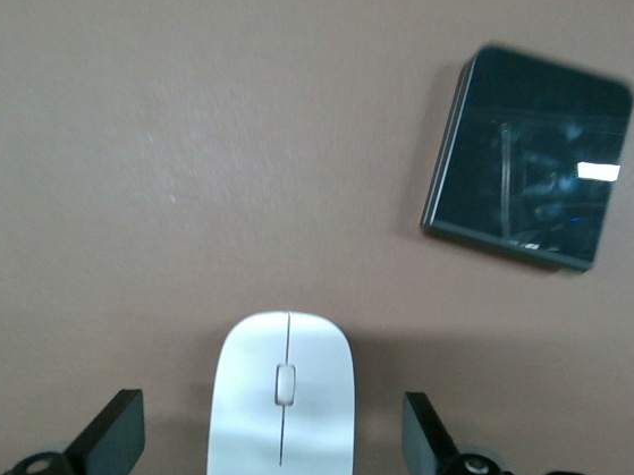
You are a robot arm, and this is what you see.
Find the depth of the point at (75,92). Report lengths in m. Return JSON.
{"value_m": 0.185}
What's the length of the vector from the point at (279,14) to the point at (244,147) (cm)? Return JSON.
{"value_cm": 6.0}
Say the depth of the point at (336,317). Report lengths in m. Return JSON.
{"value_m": 0.190}
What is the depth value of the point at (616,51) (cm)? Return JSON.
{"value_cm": 19.5}
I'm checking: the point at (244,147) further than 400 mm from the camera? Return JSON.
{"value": false}
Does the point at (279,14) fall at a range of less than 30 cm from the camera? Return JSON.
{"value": true}
